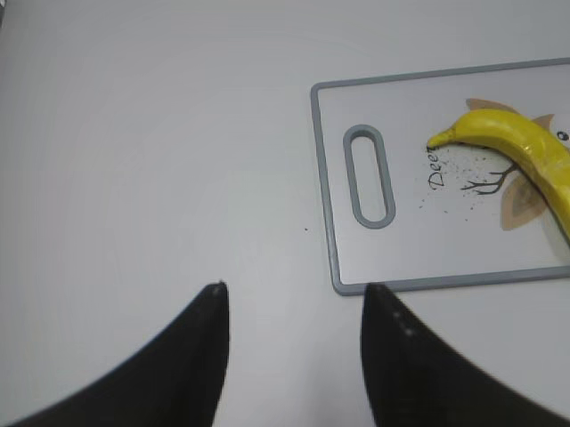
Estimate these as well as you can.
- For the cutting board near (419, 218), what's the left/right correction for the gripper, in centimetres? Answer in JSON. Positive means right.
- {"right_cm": 11.7}
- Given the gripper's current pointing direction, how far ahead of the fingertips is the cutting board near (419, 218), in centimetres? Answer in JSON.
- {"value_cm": 27.0}
